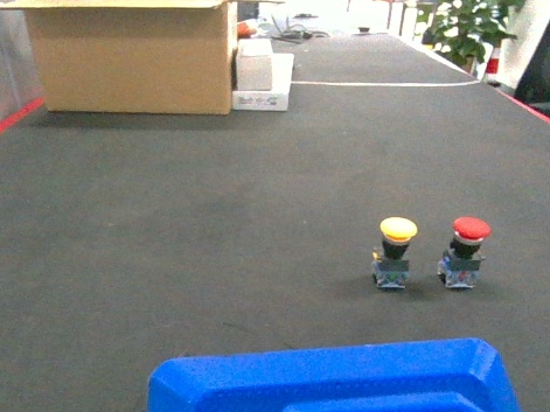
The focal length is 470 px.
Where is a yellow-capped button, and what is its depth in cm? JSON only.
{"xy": [398, 229], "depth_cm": 51.2}
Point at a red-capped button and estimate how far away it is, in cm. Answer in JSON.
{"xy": [473, 229], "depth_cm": 51.3}
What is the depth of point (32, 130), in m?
1.051
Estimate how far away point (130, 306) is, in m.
0.530
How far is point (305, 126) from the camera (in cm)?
107.5
